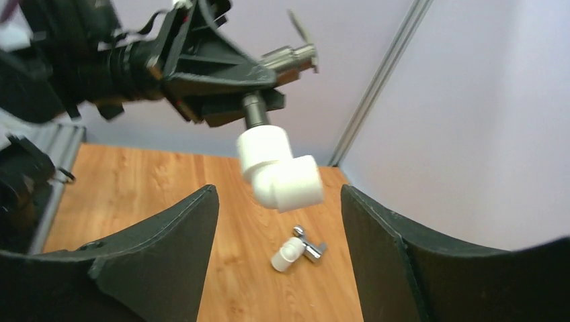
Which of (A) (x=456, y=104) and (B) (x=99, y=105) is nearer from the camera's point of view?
(B) (x=99, y=105)

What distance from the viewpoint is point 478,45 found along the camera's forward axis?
0.62 meters

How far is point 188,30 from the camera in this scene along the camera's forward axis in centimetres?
24.3

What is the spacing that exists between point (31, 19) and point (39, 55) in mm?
29

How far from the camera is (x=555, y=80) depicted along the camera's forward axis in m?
0.50

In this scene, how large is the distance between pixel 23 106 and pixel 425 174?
736 mm

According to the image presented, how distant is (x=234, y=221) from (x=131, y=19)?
0.46 metres

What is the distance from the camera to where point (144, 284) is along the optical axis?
7.2 cm

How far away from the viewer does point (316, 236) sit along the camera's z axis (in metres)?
0.65

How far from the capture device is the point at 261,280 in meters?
0.51

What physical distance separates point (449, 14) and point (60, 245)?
914 millimetres

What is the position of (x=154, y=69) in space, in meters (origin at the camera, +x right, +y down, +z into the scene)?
(-0.097, -0.069, 0.219)

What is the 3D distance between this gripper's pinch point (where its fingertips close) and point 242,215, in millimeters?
490

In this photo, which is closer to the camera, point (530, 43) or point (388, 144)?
point (530, 43)

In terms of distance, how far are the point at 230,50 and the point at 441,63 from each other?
0.64 metres

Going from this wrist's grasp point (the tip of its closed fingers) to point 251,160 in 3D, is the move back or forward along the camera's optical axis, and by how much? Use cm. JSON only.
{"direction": "forward", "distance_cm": 3.6}

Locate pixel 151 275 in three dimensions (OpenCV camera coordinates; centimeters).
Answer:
(-3.5, 3.1, 7.6)

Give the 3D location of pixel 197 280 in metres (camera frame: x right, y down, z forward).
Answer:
(-0.033, 0.048, 0.114)

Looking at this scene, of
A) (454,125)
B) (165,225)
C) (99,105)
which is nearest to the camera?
(165,225)

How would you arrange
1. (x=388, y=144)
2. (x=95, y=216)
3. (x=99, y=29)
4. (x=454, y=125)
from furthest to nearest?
1. (x=388, y=144)
2. (x=454, y=125)
3. (x=95, y=216)
4. (x=99, y=29)

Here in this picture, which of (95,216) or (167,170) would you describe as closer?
(95,216)

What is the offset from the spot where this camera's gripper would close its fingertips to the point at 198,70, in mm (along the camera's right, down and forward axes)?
(-62, -90, 84)

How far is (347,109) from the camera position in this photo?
2.909ft

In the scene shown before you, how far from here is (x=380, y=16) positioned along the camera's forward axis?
738mm

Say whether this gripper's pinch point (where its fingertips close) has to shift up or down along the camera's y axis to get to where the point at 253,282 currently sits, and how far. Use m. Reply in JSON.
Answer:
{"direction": "down", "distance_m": 0.196}

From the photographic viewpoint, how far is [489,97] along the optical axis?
586 mm

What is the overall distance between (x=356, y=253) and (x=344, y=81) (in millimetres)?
762
